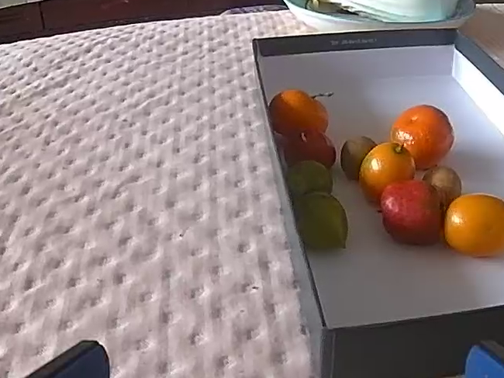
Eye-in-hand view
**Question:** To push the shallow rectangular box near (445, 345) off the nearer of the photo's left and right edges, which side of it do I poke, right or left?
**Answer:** left

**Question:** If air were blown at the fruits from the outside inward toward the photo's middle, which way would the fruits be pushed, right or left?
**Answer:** left

